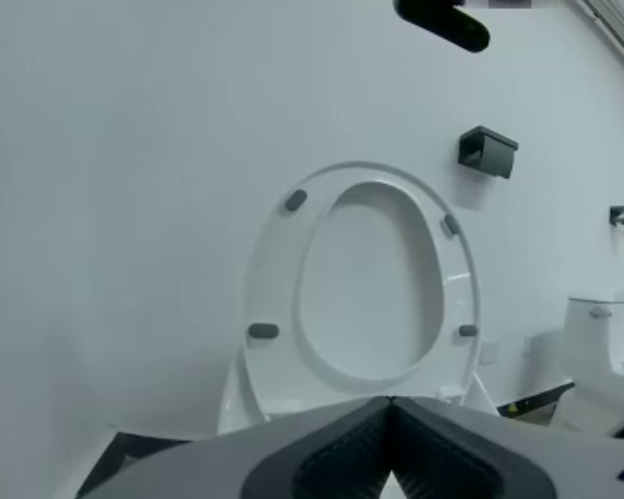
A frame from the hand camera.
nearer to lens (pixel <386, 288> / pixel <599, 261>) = pixel <386, 288>
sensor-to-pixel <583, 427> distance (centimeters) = 45.7
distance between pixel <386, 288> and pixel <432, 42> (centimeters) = 89.3
